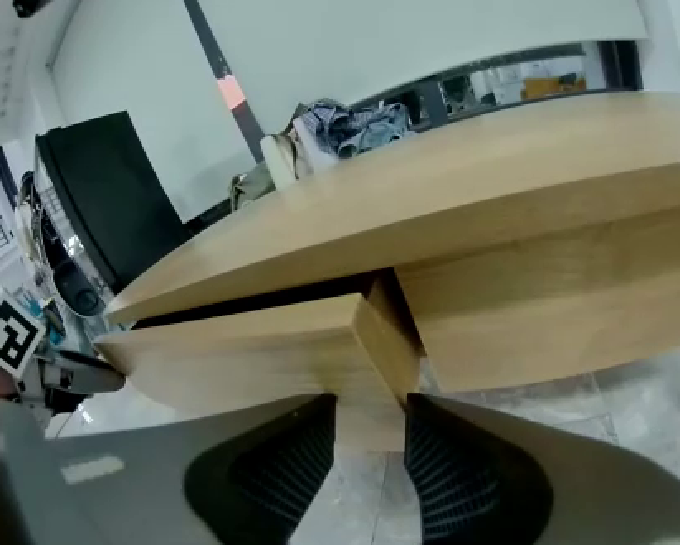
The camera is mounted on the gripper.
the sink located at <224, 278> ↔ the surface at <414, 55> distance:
Not in frame.
desk (x, y):
<535, 183>
closer one (the surface at <386, 103>, the surface at <369, 221>):
The surface at <369, 221>.
est. distance the surface at <421, 209> to the surface at <340, 101>:
1074 mm.
